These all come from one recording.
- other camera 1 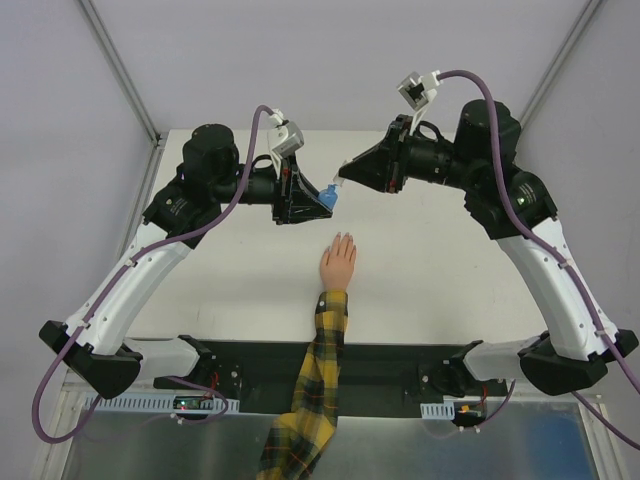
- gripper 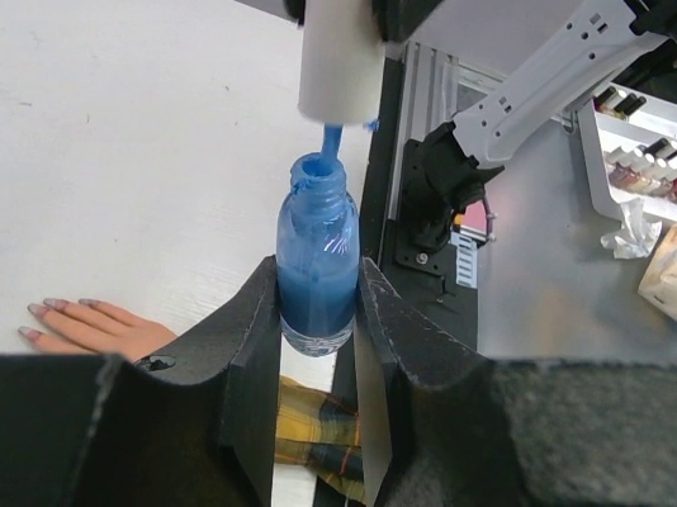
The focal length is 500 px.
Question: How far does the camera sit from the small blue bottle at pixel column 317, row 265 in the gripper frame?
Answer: Approx. 11.1 centimetres

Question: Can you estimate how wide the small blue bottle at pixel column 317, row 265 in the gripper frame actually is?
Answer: Approx. 2.0 centimetres

